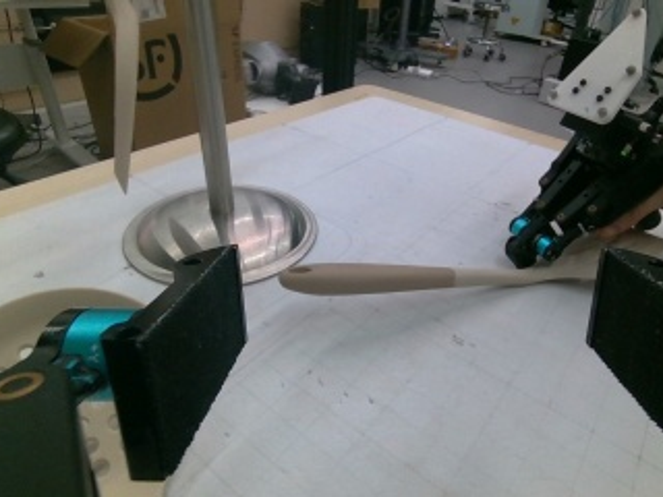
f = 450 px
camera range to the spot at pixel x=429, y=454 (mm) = 218
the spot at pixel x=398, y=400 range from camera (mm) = 243
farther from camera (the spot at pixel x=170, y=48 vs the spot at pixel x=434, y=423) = spot at pixel x=170, y=48
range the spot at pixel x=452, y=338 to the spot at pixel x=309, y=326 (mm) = 92
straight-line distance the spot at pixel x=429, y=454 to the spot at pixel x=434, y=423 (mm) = 18
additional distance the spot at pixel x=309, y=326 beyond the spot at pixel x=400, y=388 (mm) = 39
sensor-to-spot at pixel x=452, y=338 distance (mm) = 282
